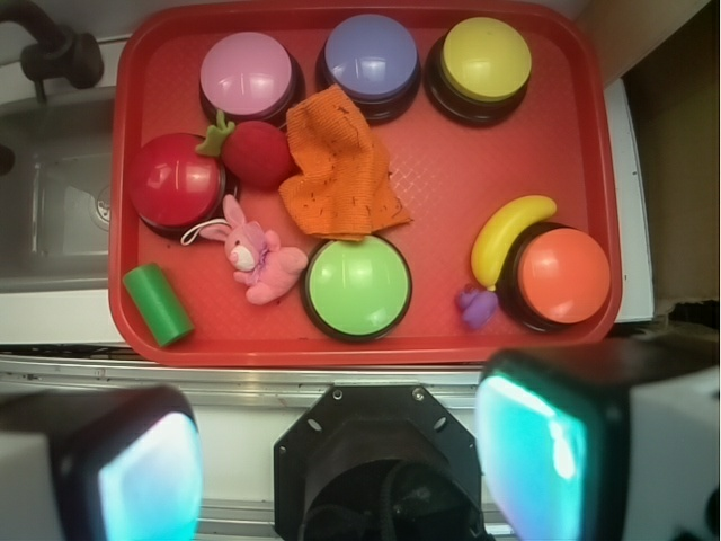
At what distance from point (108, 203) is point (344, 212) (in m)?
0.210

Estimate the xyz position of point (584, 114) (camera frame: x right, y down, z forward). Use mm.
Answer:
(202, -135, 295)

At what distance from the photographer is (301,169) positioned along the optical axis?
262 mm

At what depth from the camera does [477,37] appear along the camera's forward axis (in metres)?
0.269

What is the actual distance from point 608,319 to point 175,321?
0.331 meters

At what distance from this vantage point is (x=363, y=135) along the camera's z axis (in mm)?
234

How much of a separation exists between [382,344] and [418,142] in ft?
0.531

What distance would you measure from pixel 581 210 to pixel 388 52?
0.199m

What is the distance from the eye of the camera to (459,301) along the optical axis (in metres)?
0.283

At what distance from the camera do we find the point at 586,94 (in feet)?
0.958

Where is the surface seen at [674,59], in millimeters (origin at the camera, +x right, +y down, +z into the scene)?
(268, -175, 261)

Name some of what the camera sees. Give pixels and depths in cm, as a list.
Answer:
- orange button (563, 275): 25.9 cm
- cloth (340, 169): 25.4 cm
- blue button (371, 56): 26.8 cm
- green button (358, 286): 26.1 cm

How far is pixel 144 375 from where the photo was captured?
0.954 ft

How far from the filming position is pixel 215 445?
29.0 cm

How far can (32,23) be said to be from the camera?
247mm
